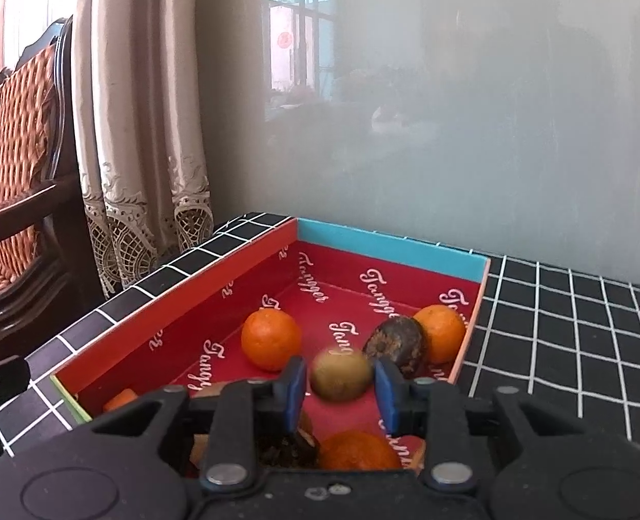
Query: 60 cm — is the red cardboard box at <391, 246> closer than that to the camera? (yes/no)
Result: Yes.
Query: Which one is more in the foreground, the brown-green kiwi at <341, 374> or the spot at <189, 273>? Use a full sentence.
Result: In the depth comparison of the brown-green kiwi at <341, 374> and the spot at <189, 273>, the closer one is the brown-green kiwi at <341, 374>.
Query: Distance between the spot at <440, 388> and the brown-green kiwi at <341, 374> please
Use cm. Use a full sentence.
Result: The estimated distance from the brown-green kiwi at <341, 374> to the spot at <440, 388> is 4.6 cm.
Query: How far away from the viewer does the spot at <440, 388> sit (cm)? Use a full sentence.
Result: In this image, the depth of the spot at <440, 388> is roughly 8.7 cm.
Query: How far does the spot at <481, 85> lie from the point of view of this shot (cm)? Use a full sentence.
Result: From the look of it, the spot at <481, 85> is 37.4 cm from the camera.
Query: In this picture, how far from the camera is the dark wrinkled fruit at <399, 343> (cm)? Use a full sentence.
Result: From where the picture was taken, the dark wrinkled fruit at <399, 343> is about 21.6 cm away.
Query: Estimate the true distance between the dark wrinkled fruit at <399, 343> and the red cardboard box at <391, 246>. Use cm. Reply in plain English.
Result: Straight-line distance, the dark wrinkled fruit at <399, 343> to the red cardboard box at <391, 246>: 10.2 cm.
